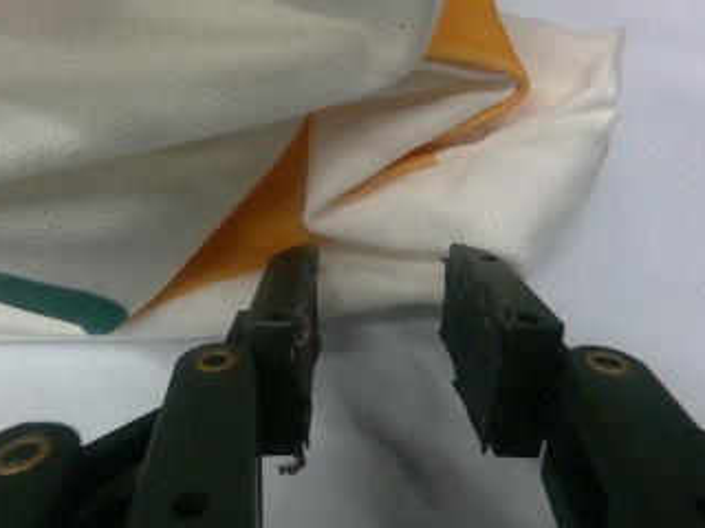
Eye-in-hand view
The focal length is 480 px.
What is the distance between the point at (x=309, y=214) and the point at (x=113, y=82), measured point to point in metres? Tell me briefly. Best guess: 0.046 m.
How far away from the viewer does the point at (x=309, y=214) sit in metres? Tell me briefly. About 0.102 m from the camera.
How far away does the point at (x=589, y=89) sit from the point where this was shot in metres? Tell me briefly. About 0.109 m.
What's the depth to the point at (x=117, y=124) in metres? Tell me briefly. 0.066 m or so.
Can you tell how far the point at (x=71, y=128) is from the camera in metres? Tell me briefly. Looks like 0.065 m.
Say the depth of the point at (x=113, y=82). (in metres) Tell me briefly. About 0.066 m from the camera.
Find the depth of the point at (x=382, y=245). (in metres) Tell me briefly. 0.108 m, roughly.
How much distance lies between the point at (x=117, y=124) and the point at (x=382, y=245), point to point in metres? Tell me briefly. Best guess: 0.060 m.
